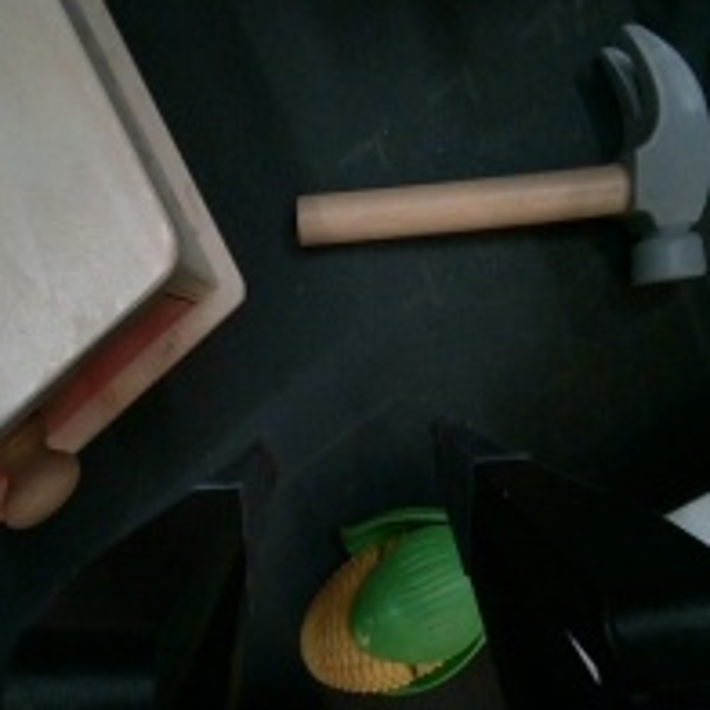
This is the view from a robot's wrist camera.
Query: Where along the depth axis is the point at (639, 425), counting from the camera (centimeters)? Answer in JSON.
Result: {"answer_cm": 21}
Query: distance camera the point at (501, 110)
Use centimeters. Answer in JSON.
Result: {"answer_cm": 21}
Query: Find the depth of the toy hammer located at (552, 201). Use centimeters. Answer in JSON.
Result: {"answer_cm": 20}
